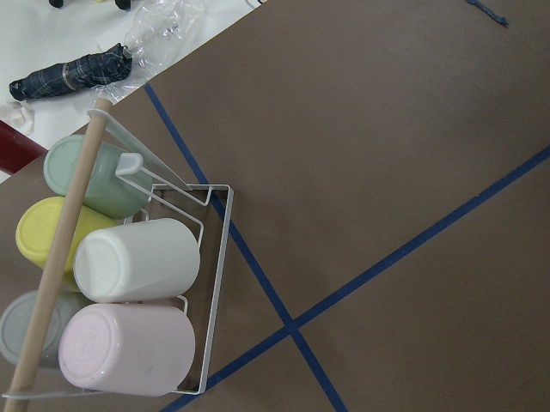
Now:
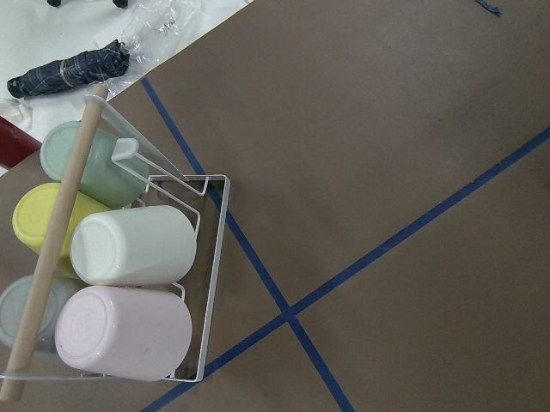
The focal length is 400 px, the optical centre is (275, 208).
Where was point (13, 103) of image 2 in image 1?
[15, 106]
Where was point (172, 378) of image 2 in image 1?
[174, 391]
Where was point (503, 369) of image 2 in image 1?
[506, 386]
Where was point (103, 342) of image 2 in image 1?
[107, 362]
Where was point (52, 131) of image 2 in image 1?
[56, 144]
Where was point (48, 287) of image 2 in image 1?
[52, 305]
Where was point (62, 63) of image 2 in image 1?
[64, 66]
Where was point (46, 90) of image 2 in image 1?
[48, 93]
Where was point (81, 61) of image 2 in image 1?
[83, 64]
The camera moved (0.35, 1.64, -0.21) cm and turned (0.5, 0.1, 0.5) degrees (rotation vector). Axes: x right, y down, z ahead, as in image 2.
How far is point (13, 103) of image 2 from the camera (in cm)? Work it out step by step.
Match in image 1: (15, 106)
Lens distortion: small
With the camera's turn undone = (15, 106) rotated by (-0.5, -0.1, -0.5) degrees = (14, 112)
Shift in y = 112 - 103 = 9 px, too small to triangulate
Depth ≈ 76.8 cm
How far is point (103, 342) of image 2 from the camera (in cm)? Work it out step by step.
Match in image 1: (107, 362)
Lens distortion: small
With the camera's turn undone = (107, 362) rotated by (-0.5, -0.1, -0.5) degrees = (107, 368)
Shift in y = 368 - 342 = 26 px
Pixels from centre = 368 - 208 = 160 px
Depth = (focal length · move down - pixels from centre · move ahead) / shift = (400 · 1.64 - 160 · (-0.21)) / 26 = (656 - (-33.6)) / 26 = 689.6 / 26 = 26.5 cm
